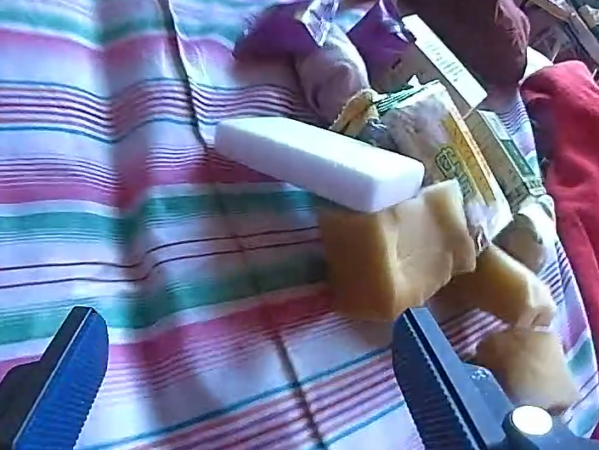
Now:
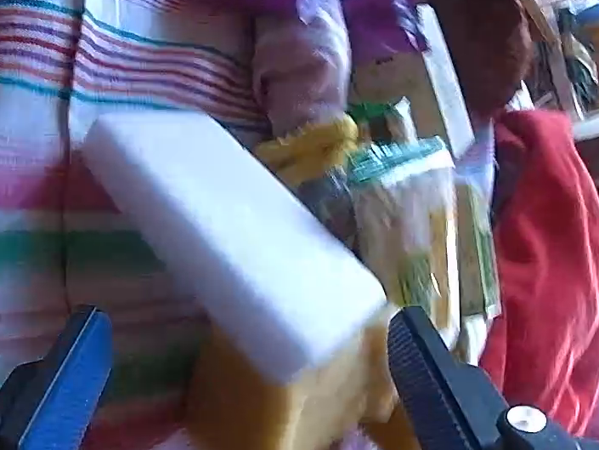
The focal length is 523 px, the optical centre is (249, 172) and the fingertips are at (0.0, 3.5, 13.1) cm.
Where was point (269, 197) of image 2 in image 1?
[331, 137]
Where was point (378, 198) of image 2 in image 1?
[400, 118]
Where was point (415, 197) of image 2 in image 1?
[424, 110]
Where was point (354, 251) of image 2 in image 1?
[399, 153]
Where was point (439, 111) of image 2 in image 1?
[448, 81]
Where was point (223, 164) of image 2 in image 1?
[304, 131]
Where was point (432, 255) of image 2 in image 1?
[455, 146]
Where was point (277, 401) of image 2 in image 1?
[376, 241]
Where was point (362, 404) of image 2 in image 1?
[450, 261]
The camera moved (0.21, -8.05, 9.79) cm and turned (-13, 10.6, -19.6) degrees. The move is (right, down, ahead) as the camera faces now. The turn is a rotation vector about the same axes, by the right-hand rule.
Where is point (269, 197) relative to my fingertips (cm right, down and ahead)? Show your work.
Same point in image 1: (331, 137)
Lens distortion: small
Corrected for the turn = (331, 137) rotated by (13, -10.6, 19.6) degrees = (264, 31)
Disparity in y = 31 - 197 = -166 px
Pixels from centre = 31 - 172 = -141 px
Depth = (focal length * move down - pixels from centre * move ahead) / disparity = (523 * (-8.05) - (-141) * 9.79) / (-166) = (-4210.15 - (-1380.39)) / (-166) = -2829.76 / (-166) = 17.0 cm
Right of the camera = (x - centre x) * depth / focal length = (269 - 249) * 17.0 / 523 = 0.7 cm
Down from the camera = (y - centre y) * depth / focal length = (197 - 172) * 17.0 / 523 = 0.8 cm
Offset = (right, down, depth) - fingertips = (0.7, 0.8, 17.0) - (0.0, 3.5, 13.1) = (0.7, -2.7, 3.9) cm
If I closed now, would that point be between the fingertips? no
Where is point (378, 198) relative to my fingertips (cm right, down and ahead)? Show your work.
Same point in image 1: (400, 118)
Lens distortion: small
Corrected for the turn = (400, 118) rotated by (13, -10.6, 19.6) degrees = (334, 38)
Disparity in y = 38 - 198 = -160 px
Pixels from centre = 38 - 172 = -134 px
Depth = (focal length * move down - pixels from centre * move ahead) / disparity = (523 * (-8.05) - (-134) * 9.79) / (-160) = (-4210.15 - (-1311.86)) / (-160) = -2898.29 / (-160) = 18.1 cm
Right of the camera = (x - centre x) * depth / focal length = (378 - 249) * 18.1 / 523 = 4.5 cm
Down from the camera = (y - centre y) * depth / focal length = (198 - 172) * 18.1 / 523 = 0.9 cm
Offset = (right, down, depth) - fingertips = (4.5, 0.9, 18.1) - (0.0, 3.5, 13.1) = (4.5, -2.6, 5.0) cm
If I closed now, would that point be between the fingertips? no
